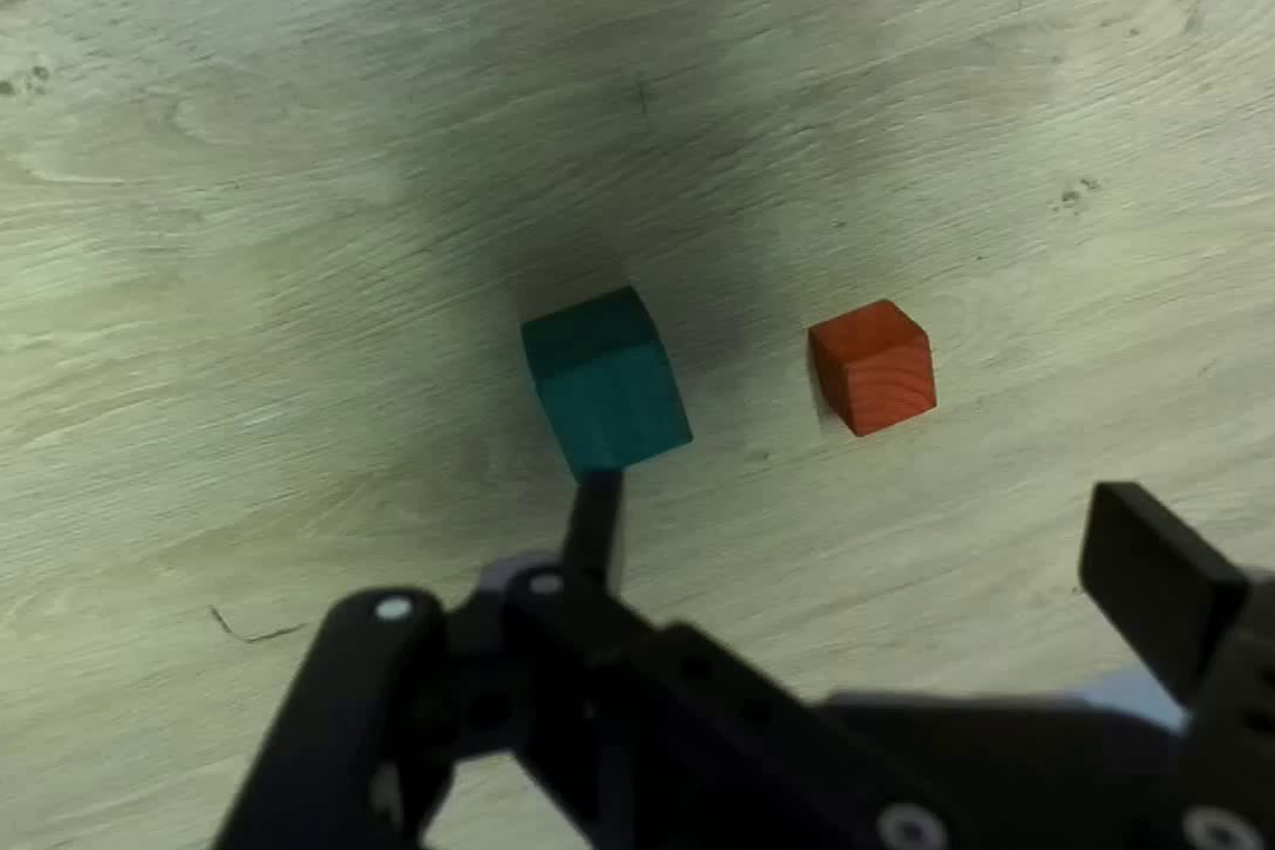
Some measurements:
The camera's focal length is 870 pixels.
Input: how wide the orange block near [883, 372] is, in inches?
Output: 2.0 inches
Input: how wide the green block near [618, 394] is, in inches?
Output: 1.9 inches
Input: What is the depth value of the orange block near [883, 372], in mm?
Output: 363 millimeters
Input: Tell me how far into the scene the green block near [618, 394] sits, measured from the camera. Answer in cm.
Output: 31.7 centimeters
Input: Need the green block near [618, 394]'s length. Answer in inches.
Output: 2.7 inches
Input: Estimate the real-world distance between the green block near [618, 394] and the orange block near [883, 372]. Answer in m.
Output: 0.118 meters
